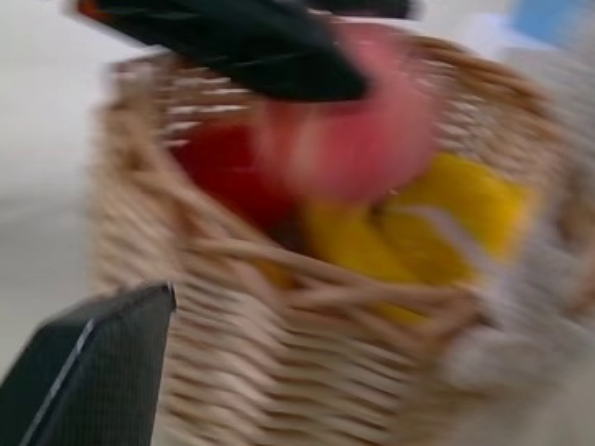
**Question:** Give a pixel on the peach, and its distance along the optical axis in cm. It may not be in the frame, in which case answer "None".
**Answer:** <346, 135>, 19.3 centimeters

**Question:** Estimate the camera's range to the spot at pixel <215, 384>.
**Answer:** around 19.0 centimeters

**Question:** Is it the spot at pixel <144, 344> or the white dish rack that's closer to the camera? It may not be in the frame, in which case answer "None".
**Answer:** None

